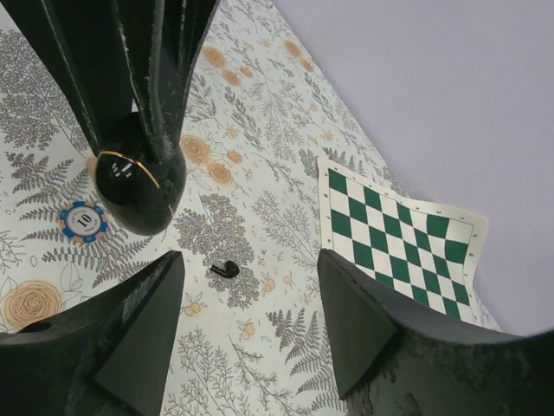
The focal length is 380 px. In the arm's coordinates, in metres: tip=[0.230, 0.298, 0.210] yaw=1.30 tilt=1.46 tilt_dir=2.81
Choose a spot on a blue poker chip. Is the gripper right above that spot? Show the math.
Blue poker chip: at (81, 218)
Where the gripper would land: (119, 354)
Error right in the image: about -0.054 m
Error up in the image: about 0.109 m
Image right, in the arm's axes = (cos(yaw), sin(yaw)) = (cos(1.30), sin(1.30)) = (0.267, 0.964)
Image up, in the arm's axes = (-sin(yaw), cos(yaw)) = (-0.964, 0.267)
Move = error right * image right + error up * image up = -0.054 * (0.267, 0.964) + 0.109 * (-0.964, 0.267) = (-0.119, -0.023) m
Goal = tip + move = (0.230, 0.298) + (-0.119, -0.023) = (0.111, 0.275) m
Length of the move = sqrt((-0.119)^2 + (-0.023)^2) = 0.121 m
Lined up (within 0.02 m)? 0.121 >= 0.02, so no
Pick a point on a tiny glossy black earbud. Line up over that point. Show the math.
Tiny glossy black earbud: at (228, 272)
Where the gripper would land: (119, 354)
Error right in the image: about 0.094 m
Error up in the image: about 0.091 m
Image right, in the arm's axes = (cos(yaw), sin(yaw)) = (cos(1.30), sin(1.30)) = (0.267, 0.964)
Image up, in the arm's axes = (-sin(yaw), cos(yaw)) = (-0.964, 0.267)
Move = error right * image right + error up * image up = 0.094 * (0.267, 0.964) + 0.091 * (-0.964, 0.267) = (-0.063, 0.115) m
Goal = tip + move = (0.230, 0.298) + (-0.063, 0.115) = (0.167, 0.413) m
Length of the move = sqrt((-0.063)^2 + 0.115^2) = 0.131 m
Lined up before the move (within 0.02 m)? 0.131 >= 0.02, so no
